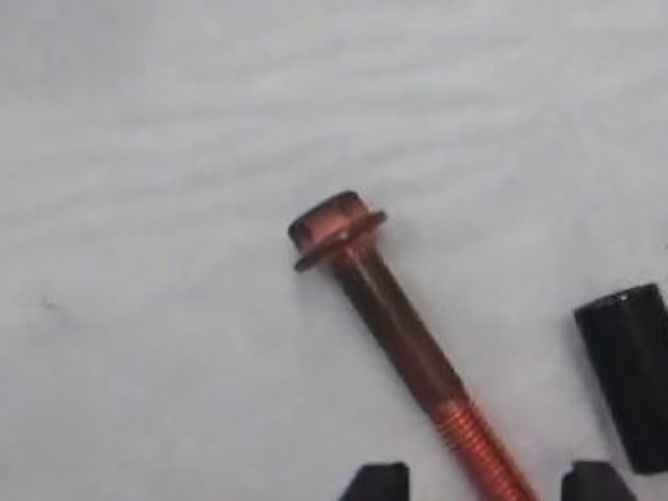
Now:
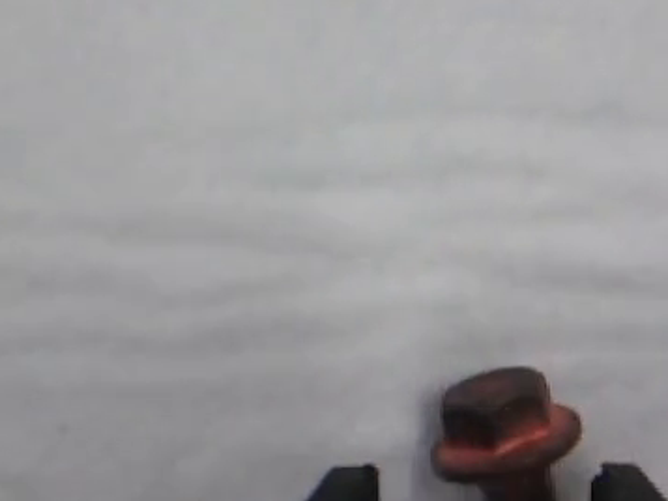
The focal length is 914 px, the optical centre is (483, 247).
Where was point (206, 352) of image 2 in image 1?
[181, 201]
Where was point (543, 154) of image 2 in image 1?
[383, 23]
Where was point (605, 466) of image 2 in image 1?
on the gripper
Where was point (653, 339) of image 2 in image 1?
[491, 135]
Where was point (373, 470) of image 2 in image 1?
on the gripper
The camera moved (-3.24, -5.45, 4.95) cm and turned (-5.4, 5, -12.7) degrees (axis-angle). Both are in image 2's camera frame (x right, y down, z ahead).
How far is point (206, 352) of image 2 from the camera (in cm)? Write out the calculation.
Same point in image 1: (181, 201)
Lens distortion: small
With the camera's turn undone = (181, 201) rotated by (5.4, -5, 12.7) degrees = (114, 34)
Parallax in y = 34 - 352 = -318 px
Pixels from centre = 34 - 247 = -213 px
Depth = (focal length * move down - pixels from centre * move ahead) / parallax = (914 * (-5.45) - (-213) * 4.95) / (-318) = (-4981.3 - (-1054.35)) / (-318) = -3926.95 / (-318) = 12.3 cm
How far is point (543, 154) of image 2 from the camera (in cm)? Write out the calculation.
Same point in image 1: (383, 23)
Lens distortion: small
With the camera's turn undone = (383, 23) rotated by (5.4, -5, 12.7) degrees = (362, -100)
Parallax in y = -100 - 154 = -254 px
Pixels from centre = -100 - 247 = -347 px
Depth = (focal length * move down - pixels from centre * move ahead) / parallax = (914 * (-5.45) - (-347) * 4.95) / (-254) = (-4981.3 - (-1717.65)) / (-254) = -3263.65 / (-254) = 12.8 cm
